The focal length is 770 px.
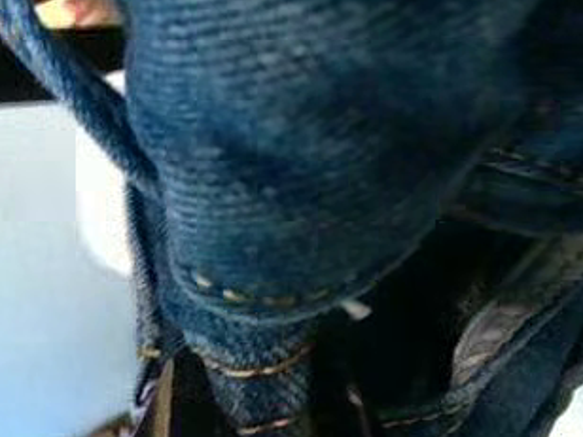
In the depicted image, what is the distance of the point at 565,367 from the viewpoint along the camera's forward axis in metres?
0.140

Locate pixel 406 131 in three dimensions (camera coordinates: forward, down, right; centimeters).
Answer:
(6.1, -0.7, 0.9)

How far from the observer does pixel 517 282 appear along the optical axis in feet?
0.330

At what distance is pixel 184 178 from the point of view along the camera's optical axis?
6.1cm

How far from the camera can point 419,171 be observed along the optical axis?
0.063m

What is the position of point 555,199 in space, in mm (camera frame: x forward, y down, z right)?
(75, -2, 24)

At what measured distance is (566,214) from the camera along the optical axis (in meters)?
0.077

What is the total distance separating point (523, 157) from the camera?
2.78 inches

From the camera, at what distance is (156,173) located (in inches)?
2.55

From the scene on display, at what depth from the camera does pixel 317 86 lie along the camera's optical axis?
57 millimetres

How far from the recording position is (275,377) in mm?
74

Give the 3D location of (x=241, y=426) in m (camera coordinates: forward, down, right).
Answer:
(0.077, 0.021, -0.005)

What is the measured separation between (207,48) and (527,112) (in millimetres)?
28
